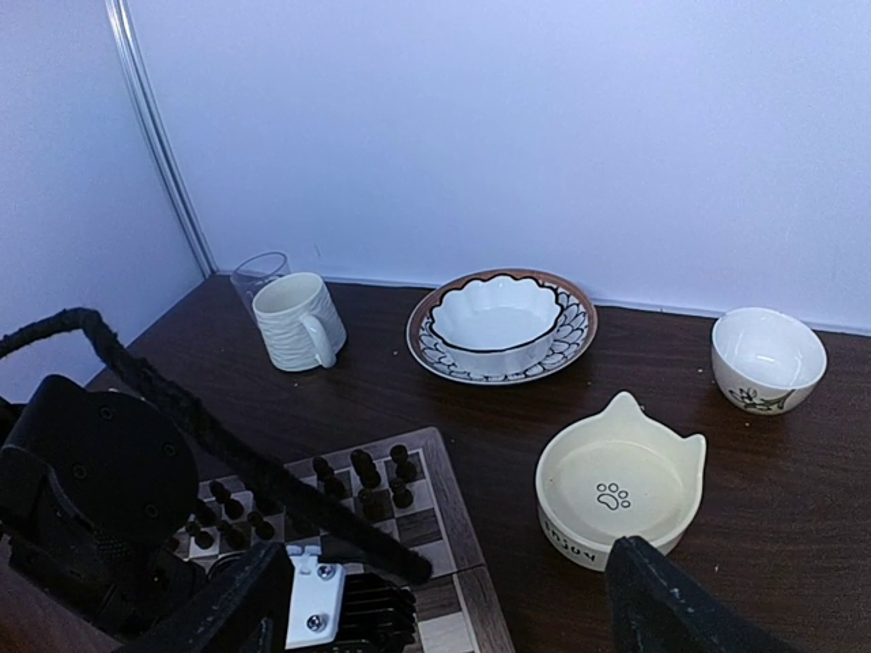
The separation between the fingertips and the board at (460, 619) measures 21 centimeters.
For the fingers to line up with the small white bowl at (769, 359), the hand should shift 33 centimeters right.
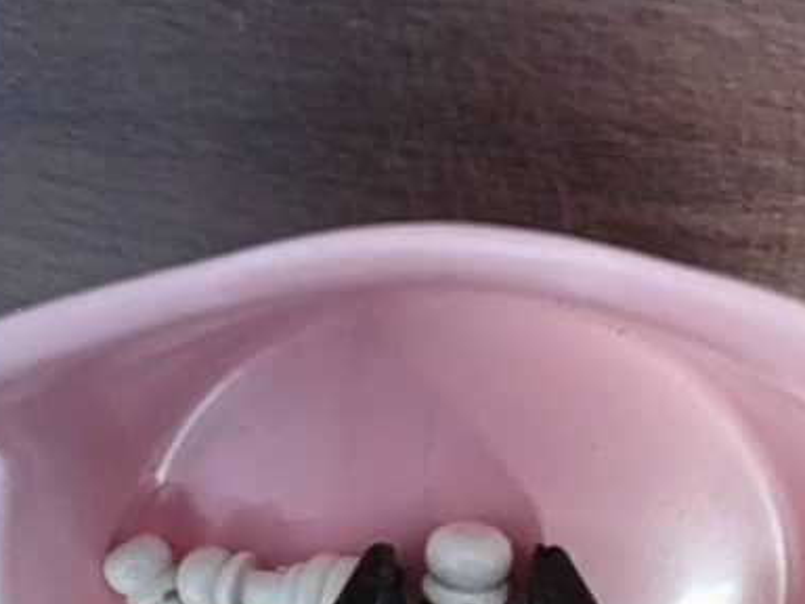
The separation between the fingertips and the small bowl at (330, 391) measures 3 centimeters.
